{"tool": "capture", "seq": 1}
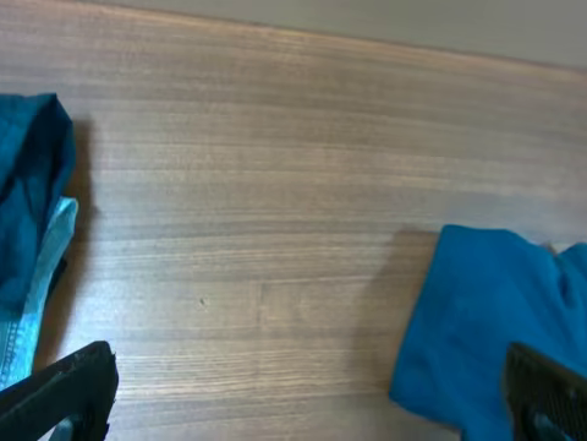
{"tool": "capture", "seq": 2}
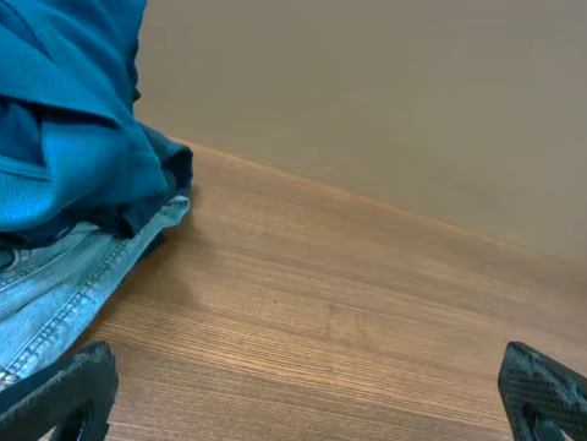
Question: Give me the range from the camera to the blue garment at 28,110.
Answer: 0.208 m

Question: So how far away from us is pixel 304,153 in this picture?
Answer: 0.611 m

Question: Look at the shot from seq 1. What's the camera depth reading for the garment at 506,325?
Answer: 0.367 m

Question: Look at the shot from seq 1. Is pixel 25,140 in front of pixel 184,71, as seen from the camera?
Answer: Yes

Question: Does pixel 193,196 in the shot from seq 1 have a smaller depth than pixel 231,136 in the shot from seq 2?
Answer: Yes

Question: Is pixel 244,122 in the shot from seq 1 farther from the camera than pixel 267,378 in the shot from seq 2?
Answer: Yes

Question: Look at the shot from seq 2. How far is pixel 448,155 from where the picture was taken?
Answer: 0.597 m

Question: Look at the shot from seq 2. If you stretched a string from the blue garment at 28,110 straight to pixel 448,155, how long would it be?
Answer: 0.540 m

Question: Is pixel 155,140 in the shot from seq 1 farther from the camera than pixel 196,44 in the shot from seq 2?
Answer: No

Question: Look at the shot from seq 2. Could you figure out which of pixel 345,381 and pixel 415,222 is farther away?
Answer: Pixel 415,222

